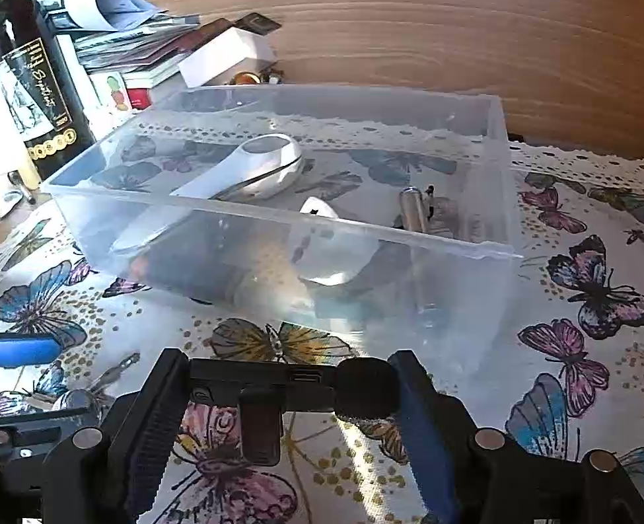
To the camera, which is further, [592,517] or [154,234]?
[154,234]

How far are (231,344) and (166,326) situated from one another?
4.2 cm

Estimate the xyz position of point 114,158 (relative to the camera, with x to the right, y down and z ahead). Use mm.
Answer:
(-148, -75, 260)

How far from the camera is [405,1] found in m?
0.316

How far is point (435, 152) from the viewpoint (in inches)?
12.70

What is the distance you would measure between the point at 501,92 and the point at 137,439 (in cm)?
39.9

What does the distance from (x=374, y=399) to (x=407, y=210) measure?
16.5cm

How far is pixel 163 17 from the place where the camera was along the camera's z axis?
1.202 ft

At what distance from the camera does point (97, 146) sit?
0.774 ft

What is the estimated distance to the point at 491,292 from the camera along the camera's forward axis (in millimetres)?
144

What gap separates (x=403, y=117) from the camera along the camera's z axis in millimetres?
268

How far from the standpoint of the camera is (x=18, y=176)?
0.403 m

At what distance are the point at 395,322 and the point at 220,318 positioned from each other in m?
0.092

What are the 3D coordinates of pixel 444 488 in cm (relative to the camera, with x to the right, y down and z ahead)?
(2.5, 4.4, 6.8)

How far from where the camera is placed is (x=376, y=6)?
327mm

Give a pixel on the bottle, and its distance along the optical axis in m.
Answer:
(29, 66), 0.262 m

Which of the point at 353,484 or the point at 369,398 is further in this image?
the point at 353,484

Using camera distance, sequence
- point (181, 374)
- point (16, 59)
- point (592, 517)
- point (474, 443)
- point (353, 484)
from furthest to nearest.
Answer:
point (16, 59)
point (353, 484)
point (181, 374)
point (474, 443)
point (592, 517)
